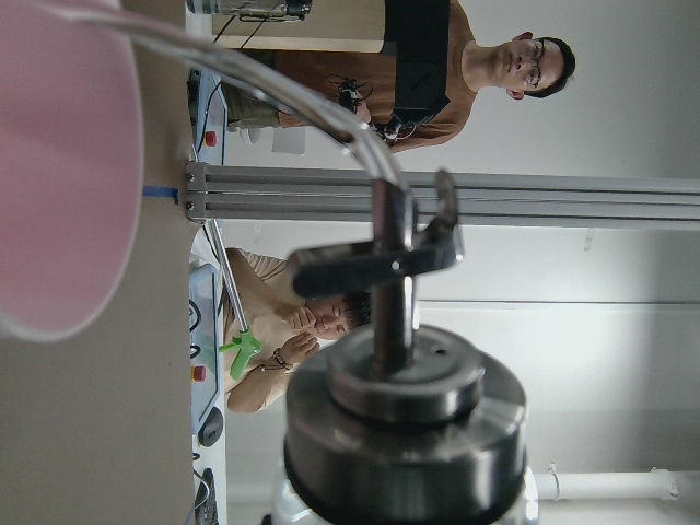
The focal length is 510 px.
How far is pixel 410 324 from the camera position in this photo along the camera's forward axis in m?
0.163

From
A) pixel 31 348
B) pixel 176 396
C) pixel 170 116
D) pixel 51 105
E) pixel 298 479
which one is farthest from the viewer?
pixel 176 396

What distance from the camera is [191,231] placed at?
1.977 ft

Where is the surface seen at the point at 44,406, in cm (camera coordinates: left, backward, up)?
(18.6, -30.5, -8.8)

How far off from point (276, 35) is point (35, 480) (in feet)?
3.542

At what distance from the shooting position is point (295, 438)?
0.160 metres

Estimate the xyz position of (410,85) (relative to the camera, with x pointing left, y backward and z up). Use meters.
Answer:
(-0.140, -1.191, 0.412)

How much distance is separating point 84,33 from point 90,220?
43 millimetres

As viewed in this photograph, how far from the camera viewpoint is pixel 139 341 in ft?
1.502

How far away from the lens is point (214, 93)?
1.045 m

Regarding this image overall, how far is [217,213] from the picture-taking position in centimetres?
58.0

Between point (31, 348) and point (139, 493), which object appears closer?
point (31, 348)

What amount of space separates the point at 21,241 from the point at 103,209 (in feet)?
0.060

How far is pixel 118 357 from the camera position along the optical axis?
412mm

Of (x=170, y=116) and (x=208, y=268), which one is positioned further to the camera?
(x=208, y=268)

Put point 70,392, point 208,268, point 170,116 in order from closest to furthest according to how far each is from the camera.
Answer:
1. point 70,392
2. point 170,116
3. point 208,268

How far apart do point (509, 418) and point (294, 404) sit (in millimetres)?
68

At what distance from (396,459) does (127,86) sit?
11.9 cm

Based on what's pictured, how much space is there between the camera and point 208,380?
40.85 inches

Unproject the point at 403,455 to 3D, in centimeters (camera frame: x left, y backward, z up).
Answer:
(-1.4, -14.1, -5.4)

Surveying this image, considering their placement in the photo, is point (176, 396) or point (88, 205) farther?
point (176, 396)

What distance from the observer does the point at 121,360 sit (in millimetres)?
420

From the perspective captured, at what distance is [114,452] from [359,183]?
0.362 metres
